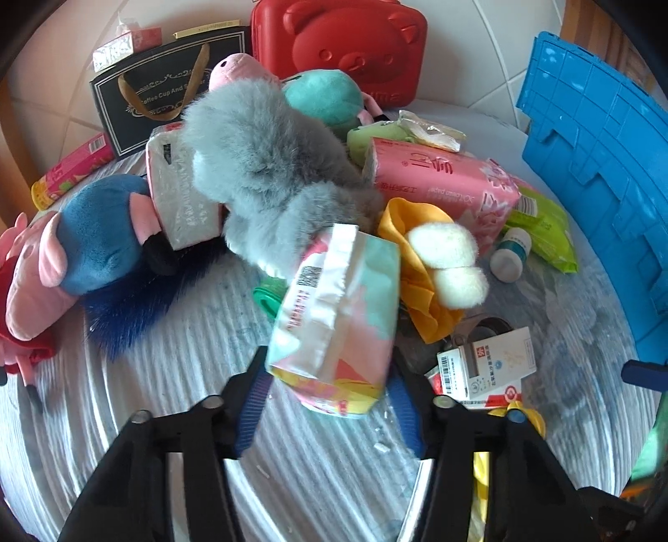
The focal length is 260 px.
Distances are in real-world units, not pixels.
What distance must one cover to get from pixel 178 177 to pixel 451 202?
18.7 cm

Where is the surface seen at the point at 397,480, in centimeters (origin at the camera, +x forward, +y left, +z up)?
(12.7, -4.3, -12.7)

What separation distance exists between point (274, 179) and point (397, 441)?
0.17 meters

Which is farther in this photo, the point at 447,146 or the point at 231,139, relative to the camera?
the point at 447,146

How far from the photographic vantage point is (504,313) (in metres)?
0.20

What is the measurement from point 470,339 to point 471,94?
76.3 cm

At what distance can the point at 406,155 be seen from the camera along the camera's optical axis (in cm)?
14.9

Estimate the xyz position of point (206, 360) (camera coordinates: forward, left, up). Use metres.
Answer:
(0.163, 0.089, -0.054)

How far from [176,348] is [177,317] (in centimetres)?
2.7

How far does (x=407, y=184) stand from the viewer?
15.1 cm

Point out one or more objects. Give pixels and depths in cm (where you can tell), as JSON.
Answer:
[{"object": "pastel Kotex pack", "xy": [338, 309], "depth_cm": 9.7}, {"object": "black gift bag", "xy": [167, 88]}, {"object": "grey furry toy", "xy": [267, 167], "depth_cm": 10.7}]

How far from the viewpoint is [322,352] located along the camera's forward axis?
88 mm

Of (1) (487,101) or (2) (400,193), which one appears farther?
(1) (487,101)

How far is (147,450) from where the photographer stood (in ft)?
0.16

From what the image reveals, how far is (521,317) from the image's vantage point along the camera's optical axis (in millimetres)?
195

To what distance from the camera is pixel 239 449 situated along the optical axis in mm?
65

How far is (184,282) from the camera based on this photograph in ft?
0.64

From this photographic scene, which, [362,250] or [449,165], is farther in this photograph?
[449,165]
